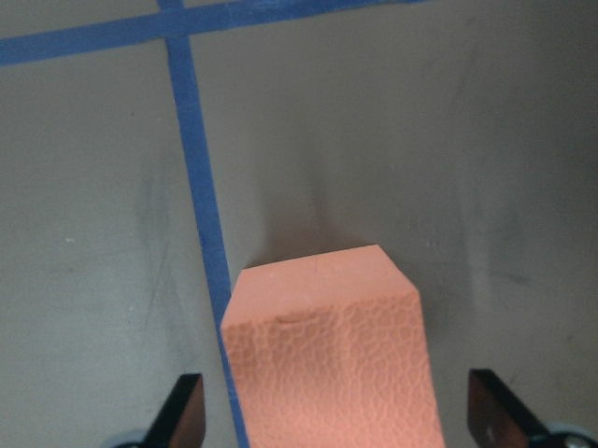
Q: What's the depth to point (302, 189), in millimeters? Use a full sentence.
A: The distance between the lens and point (302, 189) is 183 millimeters.
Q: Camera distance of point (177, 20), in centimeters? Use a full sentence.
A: The estimated depth of point (177, 20) from the camera is 17.0 centimeters.
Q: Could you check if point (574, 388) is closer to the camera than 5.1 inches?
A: No.
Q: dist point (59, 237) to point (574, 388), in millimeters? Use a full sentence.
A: From point (59, 237) to point (574, 388) it is 241 millimeters.
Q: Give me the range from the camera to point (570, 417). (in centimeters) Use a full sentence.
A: Point (570, 417) is at a depth of 20.3 centimeters.
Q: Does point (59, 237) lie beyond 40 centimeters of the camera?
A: No.
